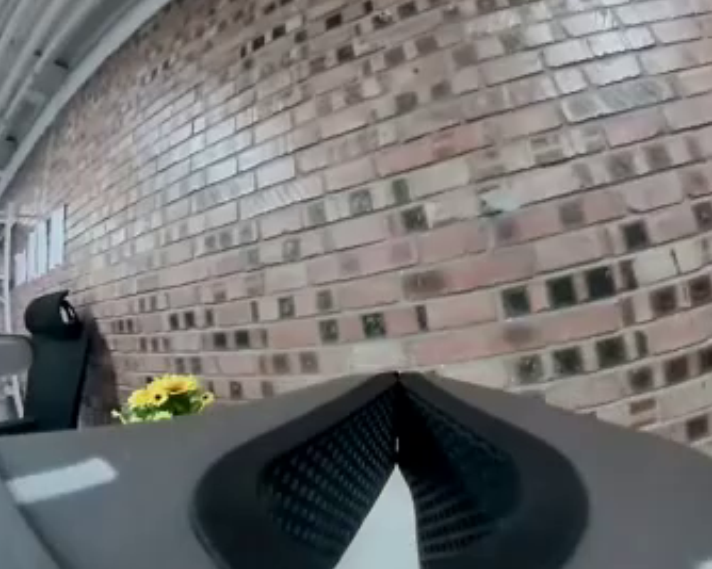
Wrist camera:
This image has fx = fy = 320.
### What distance is the surface at (201, 265) from the camera at? Tell me briefly.
78.8cm.

### So how far is the surface at (534, 165) from the surface at (201, 265)? Tell me briefly.
77.6cm or so.

### I'm trying to figure out if the surface at (534, 165) or the surface at (165, 218) is closer to the camera. Which? Tell me briefly.
Closer: the surface at (534, 165)

### Please report the distance between the lens and the surface at (674, 282). Tell me briefly.
Around 36.2cm.

### Camera-to-surface at (548, 175) range? Tell me briefly.
43.9cm from the camera.

### what is distance of the surface at (636, 177) to the camera
Tell me briefly.
The depth is 37.7cm.

### What is the distance between the camera and the surface at (124, 229)? Tell me briefly.
Close to 96.5cm.

